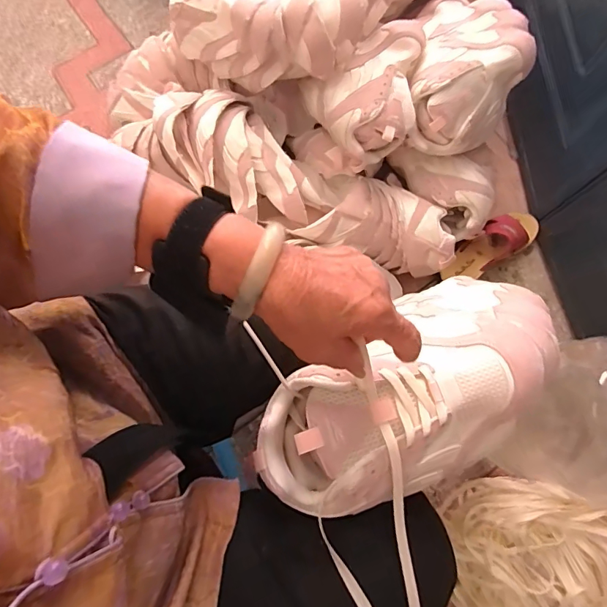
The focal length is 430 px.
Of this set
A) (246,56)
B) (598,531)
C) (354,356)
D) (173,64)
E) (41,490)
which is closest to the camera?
(41,490)

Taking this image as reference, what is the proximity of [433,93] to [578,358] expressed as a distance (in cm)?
43.7

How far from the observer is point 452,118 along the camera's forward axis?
2.141 ft

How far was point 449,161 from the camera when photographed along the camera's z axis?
73.9 centimetres

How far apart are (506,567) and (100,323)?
56.5 centimetres

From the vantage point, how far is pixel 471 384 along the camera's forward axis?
0.347 m

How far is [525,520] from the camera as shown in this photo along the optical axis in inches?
21.94

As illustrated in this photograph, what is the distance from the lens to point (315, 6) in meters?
0.590

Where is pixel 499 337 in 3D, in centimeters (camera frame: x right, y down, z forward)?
(16.4, 2.7, 35.8)

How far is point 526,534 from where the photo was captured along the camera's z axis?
566 millimetres

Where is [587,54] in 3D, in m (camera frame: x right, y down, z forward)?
(0.449, -0.394, 0.639)

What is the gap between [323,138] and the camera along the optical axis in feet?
2.562

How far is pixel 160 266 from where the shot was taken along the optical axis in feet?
0.832

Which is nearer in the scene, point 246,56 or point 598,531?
point 598,531

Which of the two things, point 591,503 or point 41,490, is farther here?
point 591,503

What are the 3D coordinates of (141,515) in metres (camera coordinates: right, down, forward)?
(-0.108, 0.140, 0.301)

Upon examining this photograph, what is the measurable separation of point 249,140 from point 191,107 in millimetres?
115

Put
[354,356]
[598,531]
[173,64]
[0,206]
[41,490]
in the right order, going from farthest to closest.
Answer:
[173,64]
[598,531]
[354,356]
[0,206]
[41,490]

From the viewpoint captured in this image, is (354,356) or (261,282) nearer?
(261,282)

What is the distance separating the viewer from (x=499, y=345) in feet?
1.156

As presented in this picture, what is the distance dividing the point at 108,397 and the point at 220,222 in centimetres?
18.0

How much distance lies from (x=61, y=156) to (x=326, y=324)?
0.579 ft

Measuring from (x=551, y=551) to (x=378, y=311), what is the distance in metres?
0.525
